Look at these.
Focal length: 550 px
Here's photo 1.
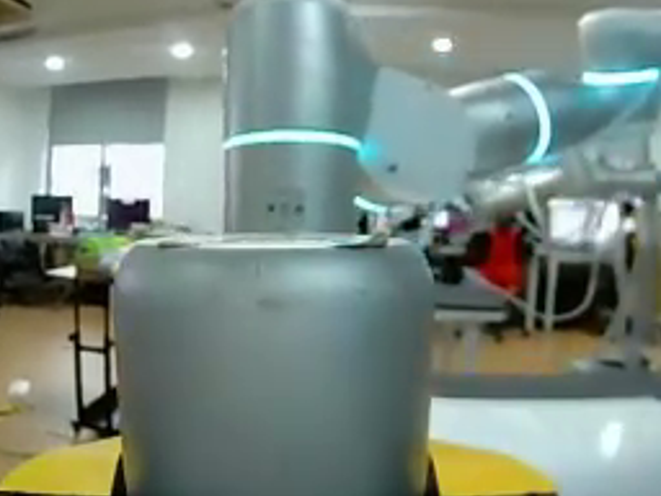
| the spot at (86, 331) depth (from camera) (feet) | 12.3 |
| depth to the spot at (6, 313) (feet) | 14.2 |
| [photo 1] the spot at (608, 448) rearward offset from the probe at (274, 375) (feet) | 1.5 |
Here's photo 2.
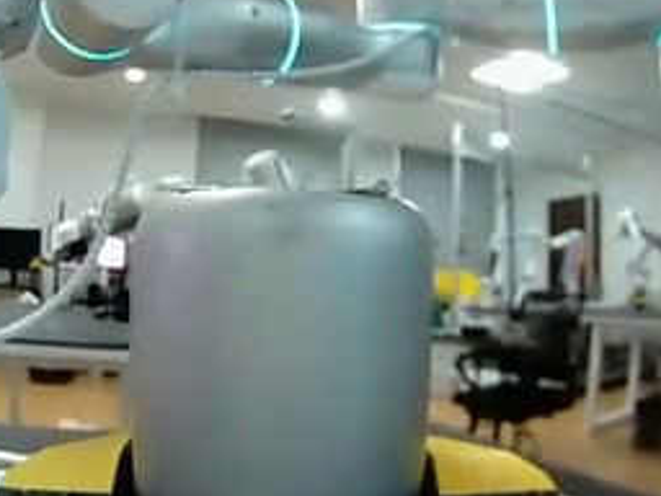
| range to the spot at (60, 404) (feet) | 9.8 |
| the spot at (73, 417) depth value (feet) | 9.2 |
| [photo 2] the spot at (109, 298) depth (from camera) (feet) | 6.4 |
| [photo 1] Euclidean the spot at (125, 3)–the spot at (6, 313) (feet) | 9.6 |
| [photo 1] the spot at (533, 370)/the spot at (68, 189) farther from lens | spot at (68, 189) |
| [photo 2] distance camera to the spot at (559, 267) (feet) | 17.0 |
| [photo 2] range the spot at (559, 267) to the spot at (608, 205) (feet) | 2.8 |
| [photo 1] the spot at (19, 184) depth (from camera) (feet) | 17.0 |
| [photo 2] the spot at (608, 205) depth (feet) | 16.9 |
